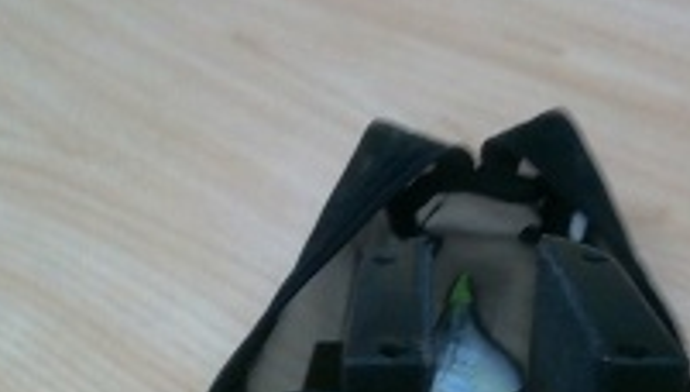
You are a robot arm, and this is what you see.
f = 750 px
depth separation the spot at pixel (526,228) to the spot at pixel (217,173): 1.9 inches
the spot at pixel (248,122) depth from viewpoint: 13.0 inches
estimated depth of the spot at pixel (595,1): 13.4 inches
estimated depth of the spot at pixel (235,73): 13.9 inches
